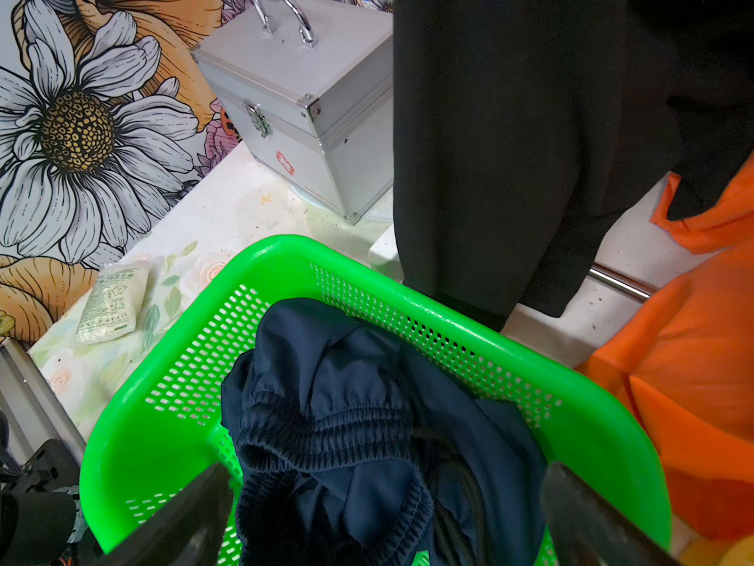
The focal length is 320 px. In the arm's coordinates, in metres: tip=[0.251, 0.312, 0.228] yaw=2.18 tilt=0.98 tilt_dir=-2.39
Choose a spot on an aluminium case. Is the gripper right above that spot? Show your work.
Aluminium case: at (313, 123)
Going straight down, the gripper lands at: (425, 480)
Gap right in the image ~ -0.092 m
Gap up in the image ~ 0.287 m
Image right, in the arm's axes = (cos(yaw), sin(yaw)) = (cos(2.18), sin(2.18)) = (-0.572, 0.820)
Image up, in the arm's axes = (-sin(yaw), cos(yaw)) = (-0.820, -0.572)
Move = gap right * image right + gap up * image up = -0.092 * (-0.572, 0.820) + 0.287 * (-0.820, -0.572) = (-0.183, -0.240) m
New position = tip + move = (0.251, 0.312) + (-0.183, -0.240) = (0.068, 0.072) m
Distance to move = sqrt((-0.183)**2 + (-0.240)**2) = 0.302 m
Lined up (within 0.02 m)? 0.302 >= 0.02, so no
